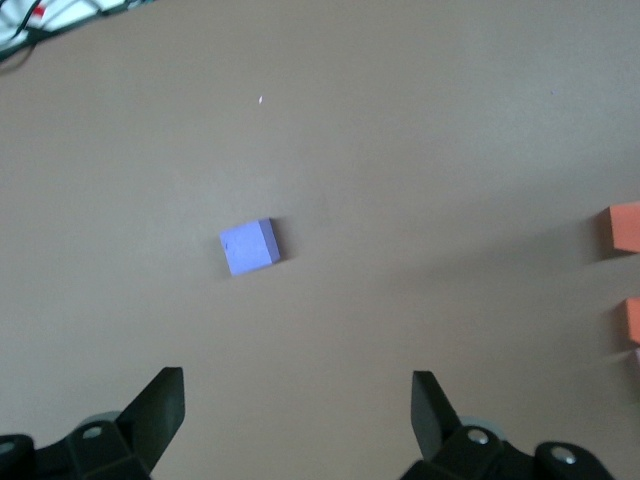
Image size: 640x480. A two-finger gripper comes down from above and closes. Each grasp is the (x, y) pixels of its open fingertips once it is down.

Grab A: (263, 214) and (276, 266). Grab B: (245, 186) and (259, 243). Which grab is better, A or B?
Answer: A

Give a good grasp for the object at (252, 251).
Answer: [[251, 214], [256, 275]]

